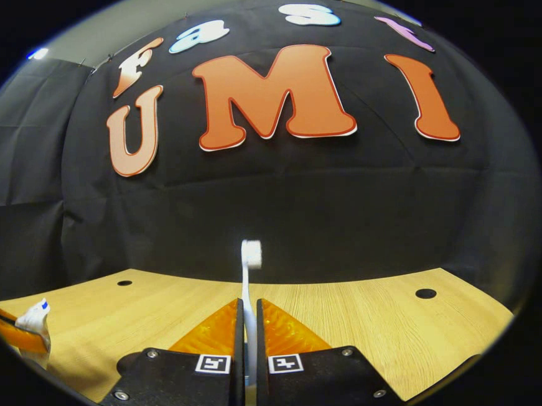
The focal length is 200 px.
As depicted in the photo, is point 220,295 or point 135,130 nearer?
point 220,295

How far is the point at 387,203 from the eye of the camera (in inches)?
15.98

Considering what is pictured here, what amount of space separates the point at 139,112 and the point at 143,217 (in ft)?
1.293

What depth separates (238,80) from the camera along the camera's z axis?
16.55 inches

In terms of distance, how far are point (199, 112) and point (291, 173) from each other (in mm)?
289

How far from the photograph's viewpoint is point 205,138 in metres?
0.462

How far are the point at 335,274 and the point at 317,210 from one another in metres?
0.180

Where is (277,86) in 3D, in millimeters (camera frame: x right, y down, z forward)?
(27, -310, 407)

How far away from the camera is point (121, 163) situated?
0.535 m

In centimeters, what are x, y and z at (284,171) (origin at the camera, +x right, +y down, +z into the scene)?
(3.1, -7.9, 44.1)

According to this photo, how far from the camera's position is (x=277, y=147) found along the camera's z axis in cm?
43.5

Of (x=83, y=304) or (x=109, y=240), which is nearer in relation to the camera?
(x=83, y=304)

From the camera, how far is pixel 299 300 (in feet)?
1.162

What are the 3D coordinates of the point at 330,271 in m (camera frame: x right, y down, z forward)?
(0.145, 0.177, 0.448)

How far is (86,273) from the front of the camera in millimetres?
503

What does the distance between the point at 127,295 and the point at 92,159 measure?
63.6 centimetres

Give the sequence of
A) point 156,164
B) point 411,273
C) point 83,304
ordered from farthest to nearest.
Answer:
point 156,164
point 411,273
point 83,304

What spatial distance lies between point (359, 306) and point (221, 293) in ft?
0.984

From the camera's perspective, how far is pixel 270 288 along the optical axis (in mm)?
433

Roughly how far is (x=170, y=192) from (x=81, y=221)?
1.510 ft

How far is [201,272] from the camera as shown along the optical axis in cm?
51.9

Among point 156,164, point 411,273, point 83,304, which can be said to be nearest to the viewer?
point 83,304
